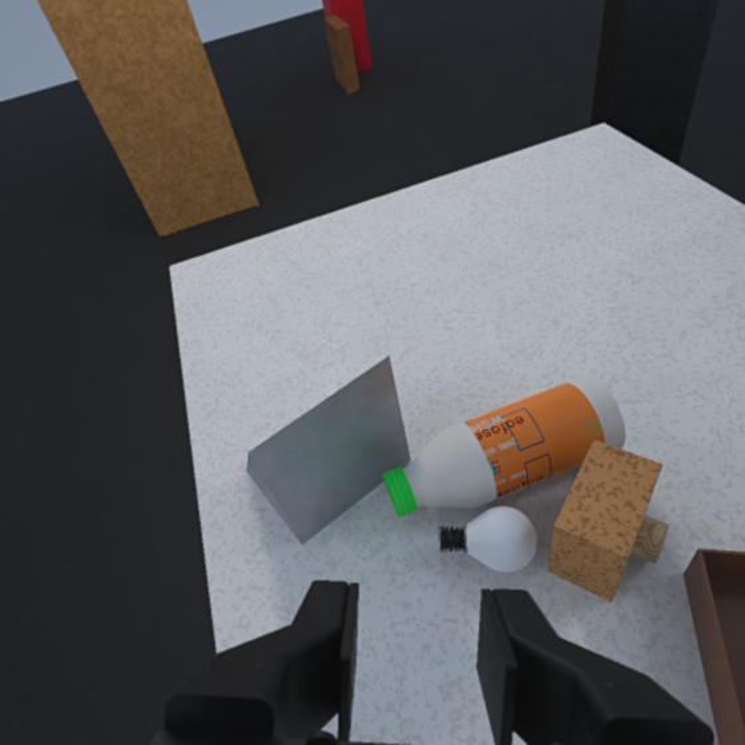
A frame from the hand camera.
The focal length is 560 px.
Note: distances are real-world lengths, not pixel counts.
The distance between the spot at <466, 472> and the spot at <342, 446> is 8 centimetres.
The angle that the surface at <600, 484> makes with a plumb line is 90°.
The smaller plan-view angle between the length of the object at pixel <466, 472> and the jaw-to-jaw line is 22°.
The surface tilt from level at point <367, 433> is 90°.
